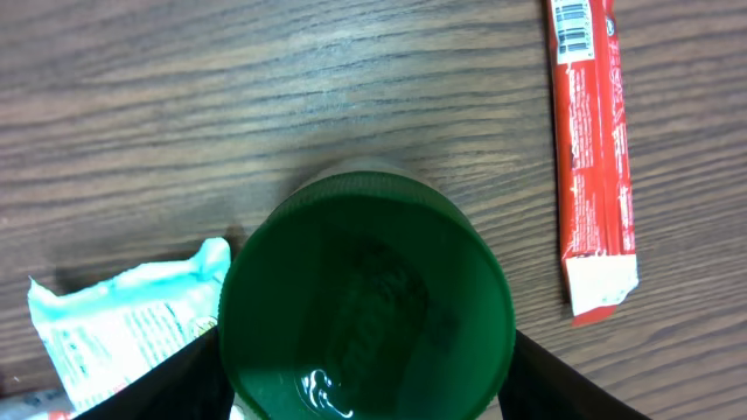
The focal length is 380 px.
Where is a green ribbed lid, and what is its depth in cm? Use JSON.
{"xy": [367, 326], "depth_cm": 8.2}
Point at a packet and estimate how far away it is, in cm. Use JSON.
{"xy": [595, 197], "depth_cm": 16.0}
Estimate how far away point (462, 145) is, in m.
0.163
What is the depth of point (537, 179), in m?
0.167
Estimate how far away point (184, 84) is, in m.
0.151
